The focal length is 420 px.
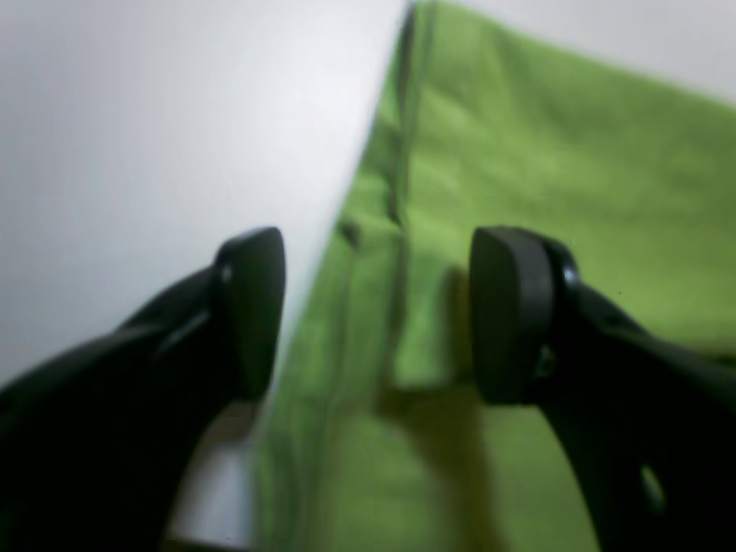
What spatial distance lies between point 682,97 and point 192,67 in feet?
0.599

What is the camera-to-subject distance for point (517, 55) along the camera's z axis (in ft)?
0.490

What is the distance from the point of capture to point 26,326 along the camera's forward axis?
0.122 metres

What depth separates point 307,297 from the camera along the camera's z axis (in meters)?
0.135

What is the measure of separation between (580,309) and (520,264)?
1.4 cm

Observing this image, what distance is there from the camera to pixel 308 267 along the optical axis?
0.136 m

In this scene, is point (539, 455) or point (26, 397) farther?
point (539, 455)

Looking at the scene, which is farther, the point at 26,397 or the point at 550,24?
the point at 550,24

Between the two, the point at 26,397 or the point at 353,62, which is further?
the point at 353,62

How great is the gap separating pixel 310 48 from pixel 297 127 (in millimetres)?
31

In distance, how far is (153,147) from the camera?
0.443ft

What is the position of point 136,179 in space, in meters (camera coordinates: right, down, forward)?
(-0.072, -0.030, 0.133)

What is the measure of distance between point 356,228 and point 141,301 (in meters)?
0.070

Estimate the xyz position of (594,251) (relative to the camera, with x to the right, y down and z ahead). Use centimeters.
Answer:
(8.6, -0.9, 15.5)

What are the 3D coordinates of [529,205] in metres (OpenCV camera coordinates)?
(0.059, -0.026, 0.150)

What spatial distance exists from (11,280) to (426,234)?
4.87 inches

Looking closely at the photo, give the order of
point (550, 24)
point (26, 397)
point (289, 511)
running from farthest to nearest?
point (550, 24), point (289, 511), point (26, 397)

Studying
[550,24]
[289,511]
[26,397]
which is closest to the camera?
[26,397]

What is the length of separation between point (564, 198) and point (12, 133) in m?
0.183

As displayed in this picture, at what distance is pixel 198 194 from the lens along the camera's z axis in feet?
0.443

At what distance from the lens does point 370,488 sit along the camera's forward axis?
0.417ft

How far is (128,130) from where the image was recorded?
135 millimetres

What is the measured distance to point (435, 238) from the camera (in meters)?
0.135
